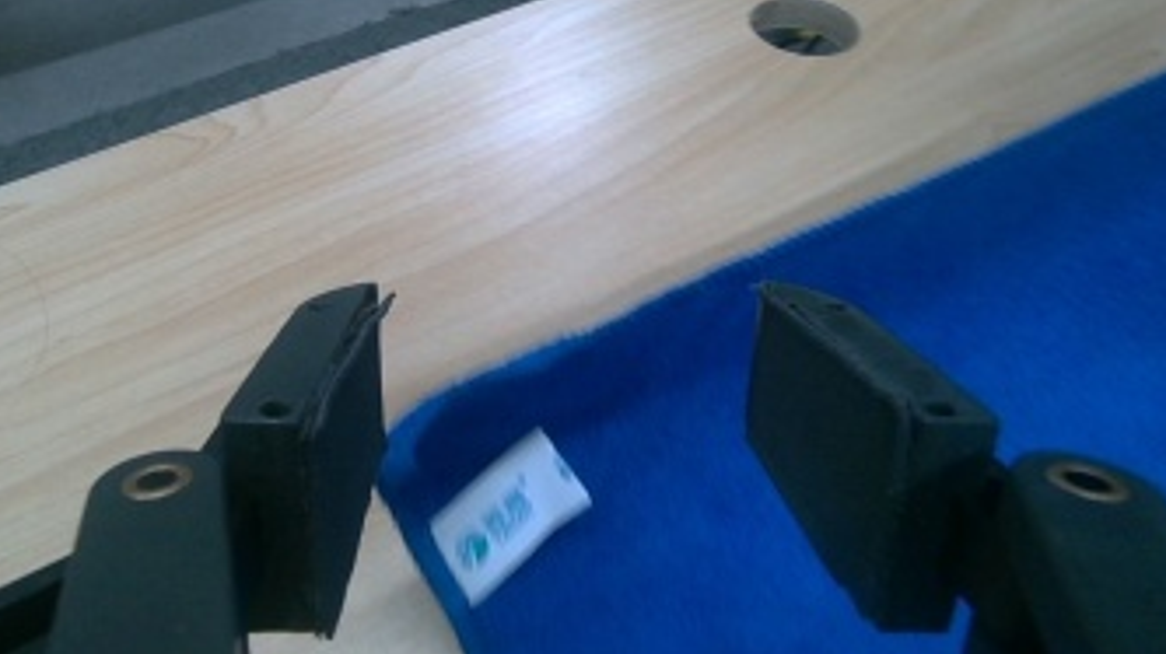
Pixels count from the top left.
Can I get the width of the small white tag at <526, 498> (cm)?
Looks like 2.2 cm.

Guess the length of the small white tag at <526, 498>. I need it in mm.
Around 37 mm long.

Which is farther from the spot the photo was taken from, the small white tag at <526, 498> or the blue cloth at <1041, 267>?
The blue cloth sits farther back.

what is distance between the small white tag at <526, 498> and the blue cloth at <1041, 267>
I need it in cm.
Roughly 19.0 cm.

